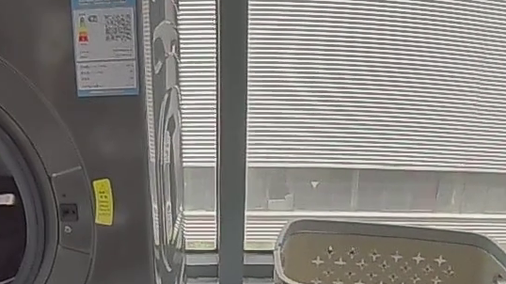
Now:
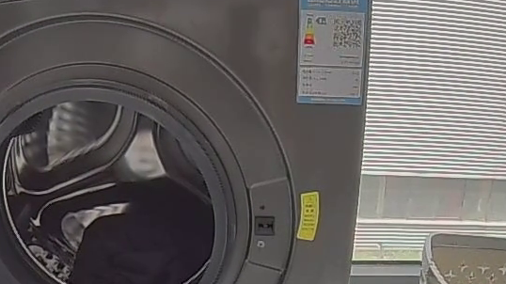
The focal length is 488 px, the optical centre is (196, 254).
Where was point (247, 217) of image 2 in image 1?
[54, 205]
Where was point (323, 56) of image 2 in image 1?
[97, 51]
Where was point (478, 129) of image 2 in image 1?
[383, 116]
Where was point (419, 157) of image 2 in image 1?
[323, 146]
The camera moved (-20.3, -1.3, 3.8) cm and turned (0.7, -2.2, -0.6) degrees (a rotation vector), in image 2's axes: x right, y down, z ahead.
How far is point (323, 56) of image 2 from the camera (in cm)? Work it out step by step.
In image 1: (97, 51)
Lens distortion: too large to triangulate
Depth ≈ 44.8 cm
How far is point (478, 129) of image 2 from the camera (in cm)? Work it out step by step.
In image 1: (383, 116)
Lens distortion: too large to triangulate
Depth ≈ 117.0 cm
